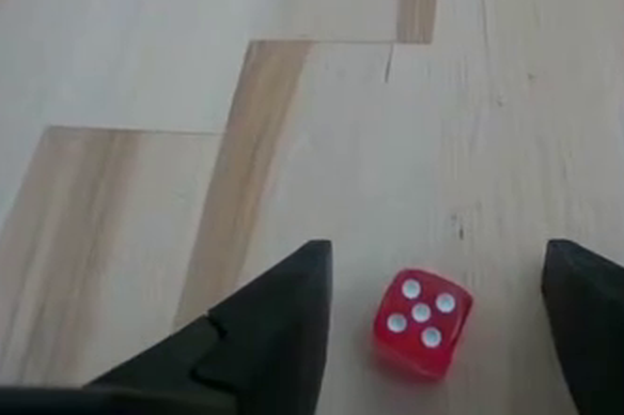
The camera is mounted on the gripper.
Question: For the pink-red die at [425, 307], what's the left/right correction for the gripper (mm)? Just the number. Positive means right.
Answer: -3

